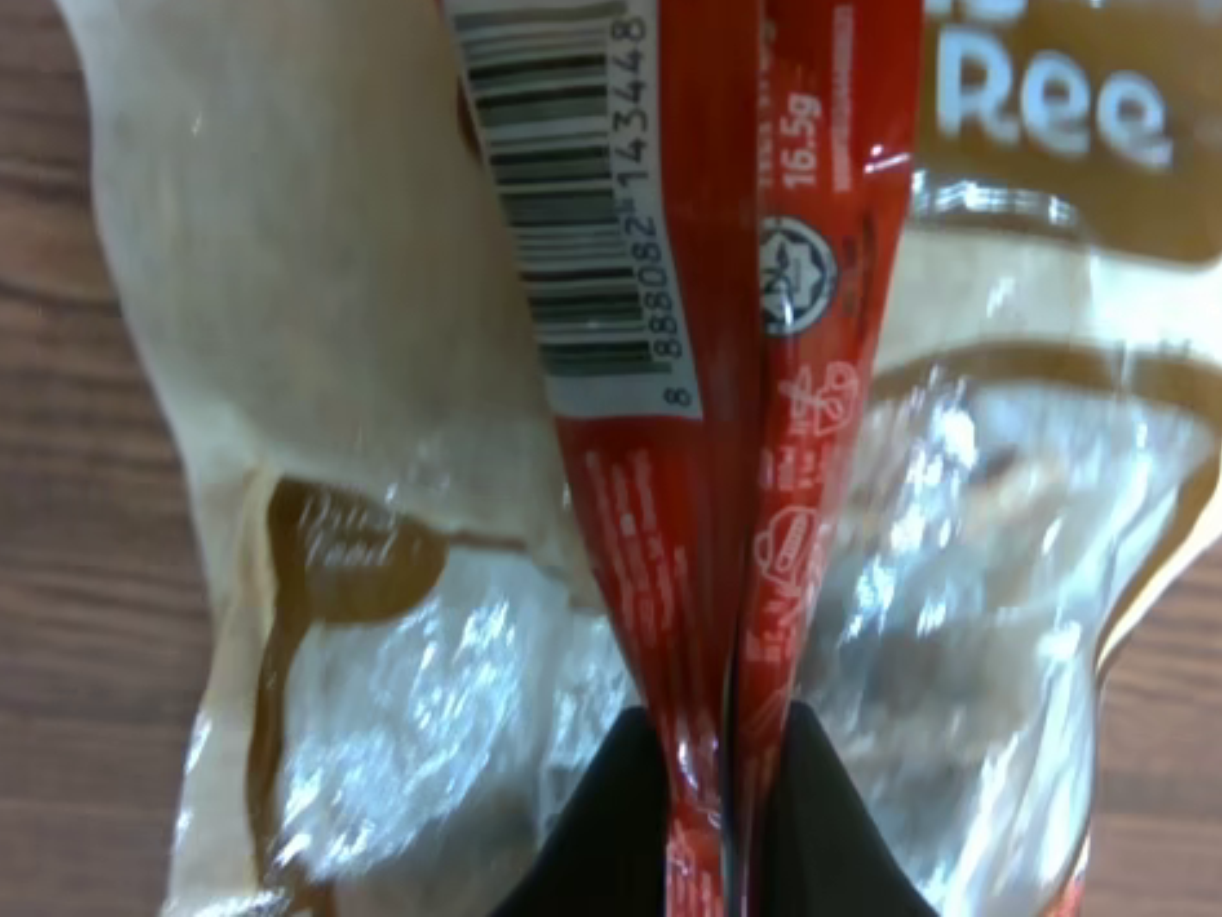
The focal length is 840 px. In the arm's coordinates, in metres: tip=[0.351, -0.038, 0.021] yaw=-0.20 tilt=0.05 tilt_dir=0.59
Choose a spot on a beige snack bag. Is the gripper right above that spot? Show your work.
Beige snack bag: at (1218, 153)
Where the gripper would land: (686, 605)
Error right in the image ≈ 0.051 m
Error up in the image ≈ 0.063 m
Image right, in the arm's axes = (cos(yaw), sin(yaw)) = (cos(-0.20), sin(-0.20)) = (0.980, -0.199)
Image up, in the arm's axes = (-sin(yaw), cos(yaw)) = (0.199, 0.980)
Move = error right × image right + error up × image up = 0.051 × (0.980, -0.199) + 0.063 × (0.199, 0.980) = (0.063, 0.052) m
Goal = tip + move = (0.351, -0.038) + (0.063, 0.052) = (0.414, 0.014) m
Length of the move = √(0.063² + 0.052²) = 0.082 m
Lined up (within 0.02 m)? 0.082 ≥ 0.02, so no
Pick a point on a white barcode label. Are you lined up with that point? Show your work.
White barcode label: at (585, 262)
Where the gripper would land: (686, 605)
Error right in the image ≈ -0.009 m
Error up in the image ≈ 0.054 m
Image right, in the arm's axes = (cos(yaw), sin(yaw)) = (cos(-0.20), sin(-0.20)) = (0.980, -0.199)
Image up, in the arm's axes = (-sin(yaw), cos(yaw)) = (0.199, 0.980)
Move = error right × image right + error up × image up = -0.009 × (0.980, -0.199) + 0.054 × (0.199, 0.980) = (0.002, 0.055) m
Goal = tip + move = (0.351, -0.038) + (0.002, 0.055) = (0.353, 0.017) m
Length of the move = √(0.002² + 0.055²) = 0.055 m
Lined up (within 0.02 m)? 0.055 ≥ 0.02, so no
